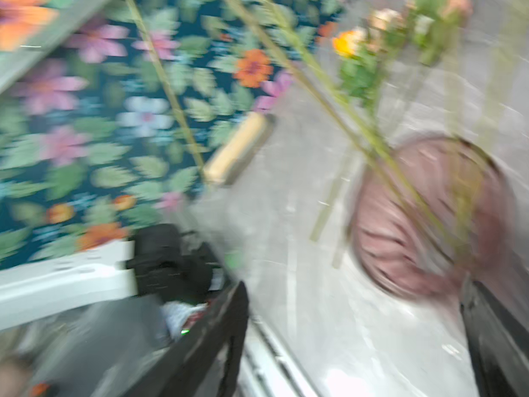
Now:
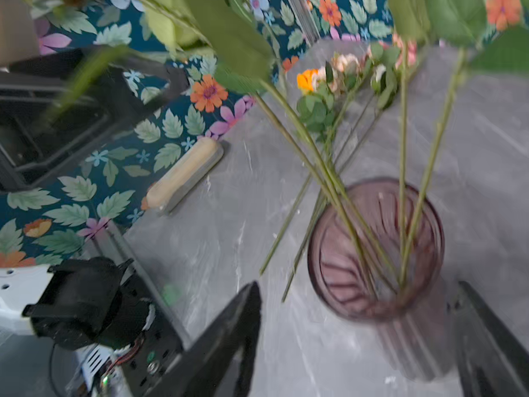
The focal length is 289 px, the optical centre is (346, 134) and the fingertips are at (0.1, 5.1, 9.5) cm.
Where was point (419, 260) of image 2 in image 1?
[479, 228]
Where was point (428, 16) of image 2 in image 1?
out of view
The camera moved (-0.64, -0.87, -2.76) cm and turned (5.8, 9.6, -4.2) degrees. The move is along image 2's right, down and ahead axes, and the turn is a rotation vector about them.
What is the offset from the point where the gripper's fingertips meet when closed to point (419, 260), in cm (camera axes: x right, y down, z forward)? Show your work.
Match in image 1: (479, 228)
Lens distortion: small
Without the rotation = (479, 228) rotated by (-5.8, -9.6, 4.2) degrees = (420, 263)
Shift in y = 263 - 260 = 3 px, too small to triangulate
Estimated depth ≈ 19.4 cm
Right of the camera ≈ 4.9 cm
Down from the camera ≈ 7.9 cm
Offset = (right, down, depth) - fingertips = (4.9, 7.9, 19.4) - (0.1, 5.1, 9.5) = (4.8, 2.8, 9.9) cm
Between the fingers? no
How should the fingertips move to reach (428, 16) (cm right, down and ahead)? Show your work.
Match in image 1: out of view, so can't triangulate
Estimated depth ≈ 16.0 cm
Right of the camera ≈ 4.5 cm
Down from the camera ≈ -6.1 cm
Offset = (right, down, depth) - fingertips = (4.5, -6.1, 16.0) - (0.1, 5.1, 9.5) = (4.4, -11.2, 6.5) cm
Between the fingers? no
